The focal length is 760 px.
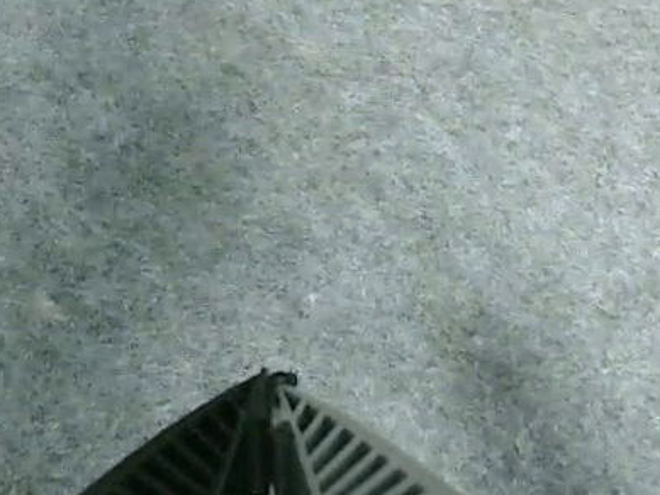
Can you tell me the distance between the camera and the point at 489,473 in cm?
24.5

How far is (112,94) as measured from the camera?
0.270 m

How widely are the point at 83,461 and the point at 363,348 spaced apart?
94mm

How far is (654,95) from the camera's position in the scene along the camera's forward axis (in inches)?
12.41

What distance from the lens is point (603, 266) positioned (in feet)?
0.924

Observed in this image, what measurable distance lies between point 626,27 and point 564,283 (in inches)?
4.78

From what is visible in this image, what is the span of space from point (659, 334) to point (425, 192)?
0.098 metres

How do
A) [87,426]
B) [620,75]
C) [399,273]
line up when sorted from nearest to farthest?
[87,426] < [399,273] < [620,75]

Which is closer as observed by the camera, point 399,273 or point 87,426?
point 87,426

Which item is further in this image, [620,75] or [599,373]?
[620,75]

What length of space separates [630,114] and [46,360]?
236mm

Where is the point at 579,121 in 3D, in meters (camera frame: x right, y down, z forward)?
(0.097, -0.049, 0.304)

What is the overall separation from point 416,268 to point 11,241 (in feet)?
0.442

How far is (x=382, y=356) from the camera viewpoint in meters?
0.253

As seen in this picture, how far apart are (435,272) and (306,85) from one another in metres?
0.084

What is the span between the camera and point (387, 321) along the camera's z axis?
10.16 inches

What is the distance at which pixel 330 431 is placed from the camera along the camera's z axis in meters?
0.116

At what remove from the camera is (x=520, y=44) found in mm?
311

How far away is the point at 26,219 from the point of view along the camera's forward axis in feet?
0.814

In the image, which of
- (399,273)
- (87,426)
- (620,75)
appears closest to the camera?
(87,426)

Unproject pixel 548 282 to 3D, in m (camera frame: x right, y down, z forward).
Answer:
(0.078, 0.013, 0.275)

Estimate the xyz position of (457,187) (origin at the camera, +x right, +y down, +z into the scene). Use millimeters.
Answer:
(47, -22, 282)

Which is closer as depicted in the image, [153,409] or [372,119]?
[153,409]
